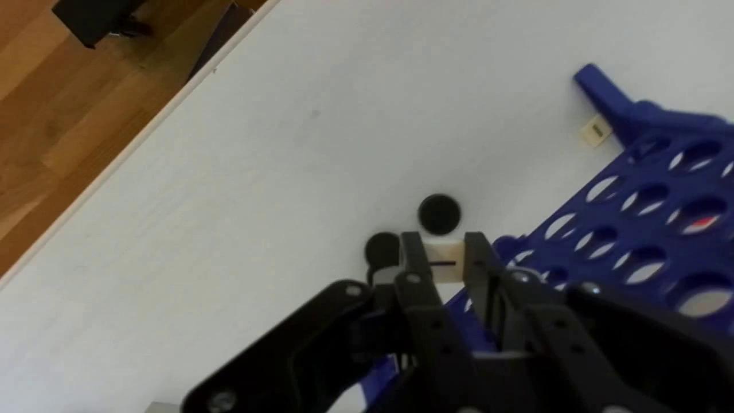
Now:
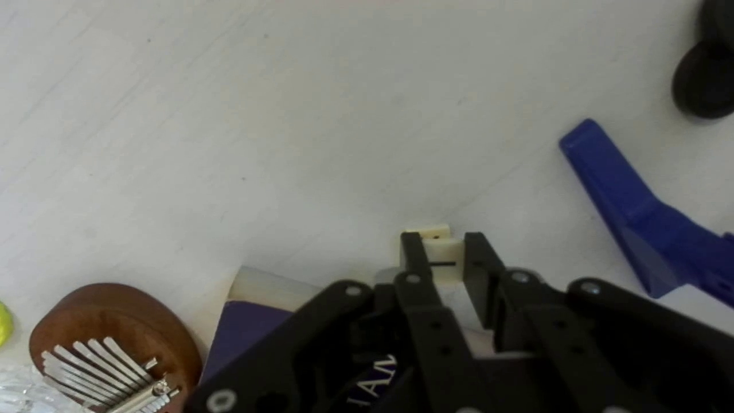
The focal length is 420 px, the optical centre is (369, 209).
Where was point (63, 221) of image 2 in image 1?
[49, 390]
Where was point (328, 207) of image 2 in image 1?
[192, 365]
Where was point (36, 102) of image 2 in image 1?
[35, 335]
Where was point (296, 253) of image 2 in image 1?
[178, 390]
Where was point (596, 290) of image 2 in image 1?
on the gripper
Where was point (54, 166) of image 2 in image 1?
[44, 363]
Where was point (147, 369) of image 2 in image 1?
out of view
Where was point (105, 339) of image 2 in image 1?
out of view
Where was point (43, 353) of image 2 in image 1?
out of view
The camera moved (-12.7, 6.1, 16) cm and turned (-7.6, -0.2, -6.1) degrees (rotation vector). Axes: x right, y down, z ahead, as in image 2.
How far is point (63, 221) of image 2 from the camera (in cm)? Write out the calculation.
In image 1: (49, 390)
Lens distortion: small
With the camera's turn undone = (49, 390) rotated by (7.6, 0.2, 6.1) degrees = (51, 294)
Shift in y = 294 − 221 = 73 px
Pixels from centre = 294 − 209 = 85 px
Depth = (focal length × move down − pixels from centre × move ahead) ÷ shift = (420 × 6.1 − 85 × 16) ÷ 73 = (2562 − 1360) ÷ 73 = 1202 ÷ 73 = 16.5 cm
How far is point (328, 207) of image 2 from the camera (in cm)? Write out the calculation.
In image 1: (192, 365)
Lens distortion: small
With the camera's turn undone = (192, 365) rotated by (7.6, 0.2, 6.1) degrees = (188, 286)
Shift in x = 188 − 328 = -140 px
Pixels from centre = 188 − 369 = -181 px
Depth = (focal length × move right − pixels from centre × move ahead) ÷ shift = (420 × (-12.7) − (-181) × 16) ÷ (-140) = (-5334 − (-2896)) ÷ (-140) = -2438 ÷ (-140) = 17.4 cm
